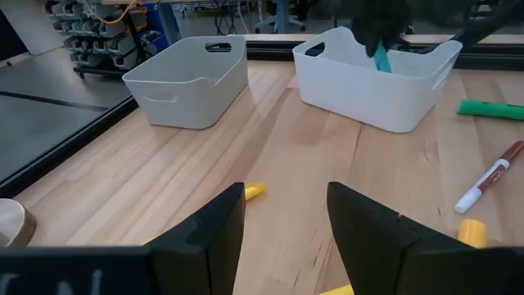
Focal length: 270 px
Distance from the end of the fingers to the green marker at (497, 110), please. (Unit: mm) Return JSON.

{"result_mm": 376}

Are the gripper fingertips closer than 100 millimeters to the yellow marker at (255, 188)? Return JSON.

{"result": false}

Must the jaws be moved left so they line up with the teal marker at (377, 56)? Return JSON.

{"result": false}

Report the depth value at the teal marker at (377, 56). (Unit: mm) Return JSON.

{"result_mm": 342}

